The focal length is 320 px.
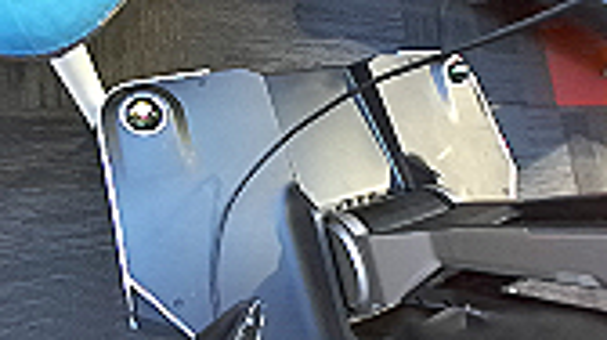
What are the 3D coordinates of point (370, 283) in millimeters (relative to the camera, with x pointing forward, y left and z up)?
(352, -77, -114)

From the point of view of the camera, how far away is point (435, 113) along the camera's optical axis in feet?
1.879

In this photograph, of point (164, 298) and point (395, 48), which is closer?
point (164, 298)

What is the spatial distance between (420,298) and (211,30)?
2.331 feet

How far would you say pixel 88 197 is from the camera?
0.617 m

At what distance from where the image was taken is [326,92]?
563mm

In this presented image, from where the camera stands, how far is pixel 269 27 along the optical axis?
803mm

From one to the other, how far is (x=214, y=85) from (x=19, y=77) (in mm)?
439

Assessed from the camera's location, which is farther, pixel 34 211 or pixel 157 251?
pixel 34 211

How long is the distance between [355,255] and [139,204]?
10.11 inches

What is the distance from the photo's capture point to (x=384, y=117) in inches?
21.39

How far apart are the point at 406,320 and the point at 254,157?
0.993ft

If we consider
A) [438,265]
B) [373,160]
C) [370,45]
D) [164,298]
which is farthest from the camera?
[370,45]

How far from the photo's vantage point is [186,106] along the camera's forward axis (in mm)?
431

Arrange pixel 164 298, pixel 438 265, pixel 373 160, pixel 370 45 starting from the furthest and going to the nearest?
pixel 370 45 > pixel 373 160 > pixel 164 298 > pixel 438 265

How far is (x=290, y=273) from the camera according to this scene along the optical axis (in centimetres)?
40.9

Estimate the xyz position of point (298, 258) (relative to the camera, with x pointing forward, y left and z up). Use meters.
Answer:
(0.410, 0.001, -0.101)

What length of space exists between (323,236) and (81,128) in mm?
541

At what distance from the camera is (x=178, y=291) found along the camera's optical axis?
366 mm

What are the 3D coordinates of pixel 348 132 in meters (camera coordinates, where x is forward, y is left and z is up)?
(0.543, -0.083, 0.079)

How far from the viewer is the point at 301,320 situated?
39.8 centimetres

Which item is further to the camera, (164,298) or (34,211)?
(34,211)

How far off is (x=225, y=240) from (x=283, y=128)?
201 mm
